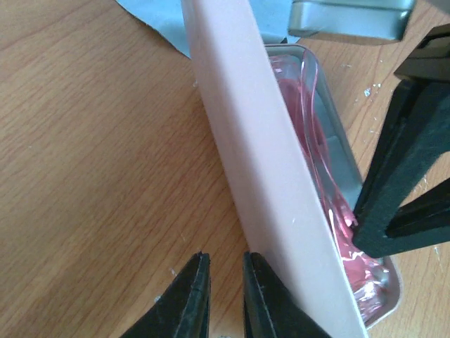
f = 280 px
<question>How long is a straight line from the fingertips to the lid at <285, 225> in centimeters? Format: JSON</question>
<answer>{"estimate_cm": 3.3}</answer>
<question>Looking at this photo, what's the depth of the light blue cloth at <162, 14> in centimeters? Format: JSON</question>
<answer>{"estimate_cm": 15.6}</answer>
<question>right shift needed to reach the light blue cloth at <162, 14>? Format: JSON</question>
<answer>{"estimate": false}</answer>
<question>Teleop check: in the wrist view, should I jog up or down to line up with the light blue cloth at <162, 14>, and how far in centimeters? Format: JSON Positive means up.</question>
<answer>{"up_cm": 8.7}</answer>
